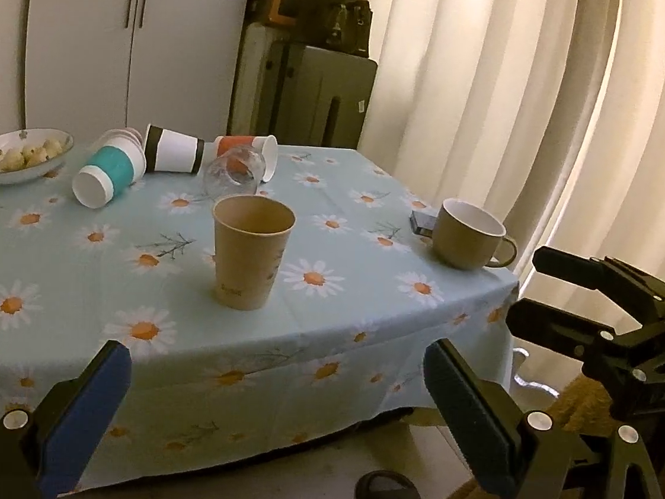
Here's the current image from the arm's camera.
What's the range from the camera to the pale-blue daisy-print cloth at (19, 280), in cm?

~29.2 centimeters

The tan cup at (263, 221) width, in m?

~0.055 meters

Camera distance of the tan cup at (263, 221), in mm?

~334 millimeters

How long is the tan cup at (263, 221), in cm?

~10.3 centimeters

